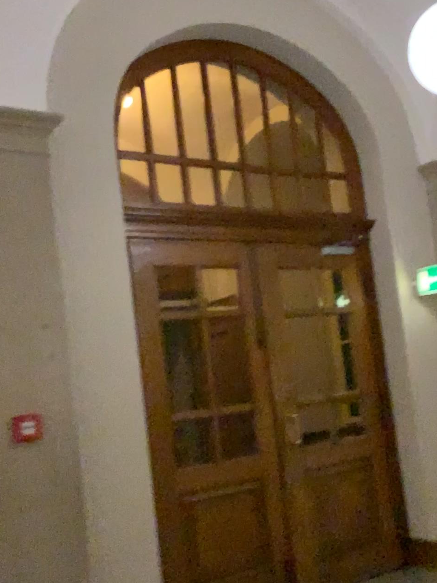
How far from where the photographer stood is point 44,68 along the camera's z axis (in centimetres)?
454

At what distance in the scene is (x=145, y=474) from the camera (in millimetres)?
4593

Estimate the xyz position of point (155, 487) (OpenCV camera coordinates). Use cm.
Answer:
(-41, 128, 483)

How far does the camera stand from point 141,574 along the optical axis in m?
4.44

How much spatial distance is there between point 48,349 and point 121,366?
498mm

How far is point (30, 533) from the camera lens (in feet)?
13.2

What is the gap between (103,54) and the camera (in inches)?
193

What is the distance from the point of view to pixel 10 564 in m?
3.93

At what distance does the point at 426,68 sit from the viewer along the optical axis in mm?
3809

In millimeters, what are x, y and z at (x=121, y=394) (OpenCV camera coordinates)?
(-595, 629, 4553)

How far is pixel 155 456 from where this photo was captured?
16.1ft

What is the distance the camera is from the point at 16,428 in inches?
160

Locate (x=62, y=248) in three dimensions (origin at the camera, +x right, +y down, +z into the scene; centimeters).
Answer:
(-95, -26, 457)
